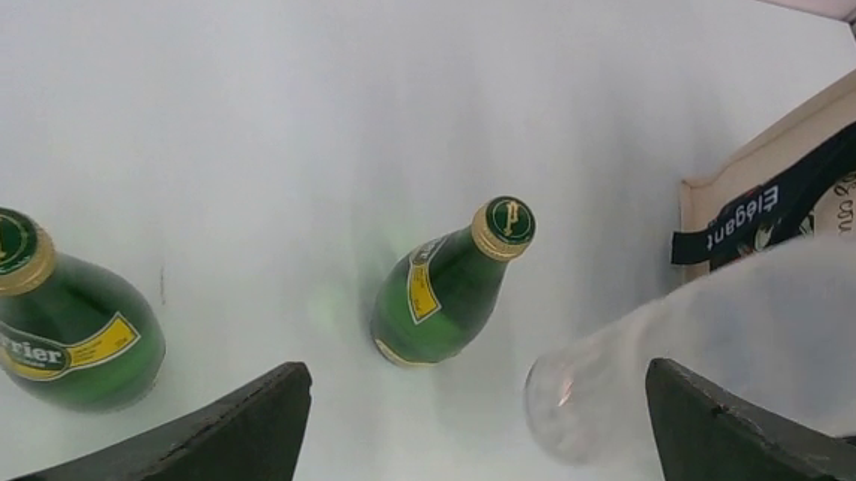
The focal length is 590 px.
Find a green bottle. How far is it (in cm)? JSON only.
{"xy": [436, 299], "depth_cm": 32.1}
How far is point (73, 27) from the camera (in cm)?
41.1
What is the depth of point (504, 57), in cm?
55.5
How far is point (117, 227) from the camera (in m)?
0.380
